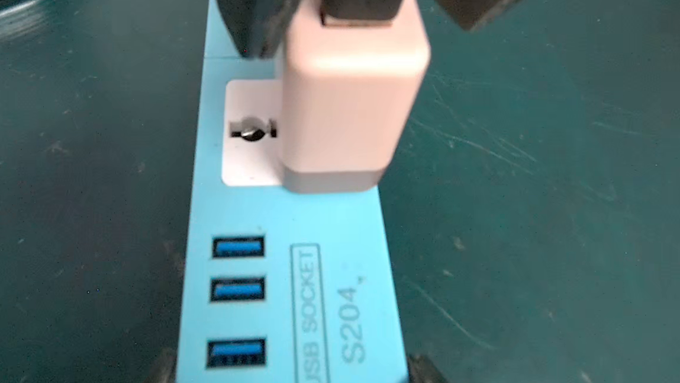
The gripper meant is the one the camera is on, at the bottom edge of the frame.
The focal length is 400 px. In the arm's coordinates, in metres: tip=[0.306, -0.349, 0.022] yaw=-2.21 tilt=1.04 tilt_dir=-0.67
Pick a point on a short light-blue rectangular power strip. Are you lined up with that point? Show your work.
Short light-blue rectangular power strip: pixel (348, 224)
Spot straight below the gripper: (296, 379)
Error right in the picture ~ 0.011 m
Error up in the picture ~ 0.029 m
Picture right, in the arm's axes = (cos(yaw), sin(yaw)) = (cos(-2.21), sin(-2.21)) = (-0.597, -0.803)
Picture up, in the arm's axes = (-sin(yaw), cos(yaw)) = (0.803, -0.597)
Move = error right * picture right + error up * picture up = 0.011 * (-0.597, -0.803) + 0.029 * (0.803, -0.597) = (0.017, -0.026) m
New position = tip + move = (0.306, -0.349) + (0.017, -0.026) = (0.323, -0.375) m
Distance to move = sqrt(0.017**2 + (-0.026)**2) = 0.031 m
Lined up (within 0.02 m)? 0.031 >= 0.02, so no
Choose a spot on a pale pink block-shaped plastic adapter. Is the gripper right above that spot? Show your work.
Pale pink block-shaped plastic adapter: pixel (348, 101)
Spot straight below the gripper: (296, 379)
Error right in the picture ~ 0.007 m
Error up in the picture ~ 0.040 m
Picture right, in the arm's axes = (cos(yaw), sin(yaw)) = (cos(-2.21), sin(-2.21)) = (-0.597, -0.803)
Picture up, in the arm's axes = (-sin(yaw), cos(yaw)) = (0.803, -0.597)
Move = error right * picture right + error up * picture up = 0.007 * (-0.597, -0.803) + 0.040 * (0.803, -0.597) = (0.028, -0.030) m
New position = tip + move = (0.306, -0.349) + (0.028, -0.030) = (0.334, -0.379) m
Distance to move = sqrt(0.028**2 + (-0.030)**2) = 0.041 m
Lined up (within 0.02 m)? 0.041 >= 0.02, so no
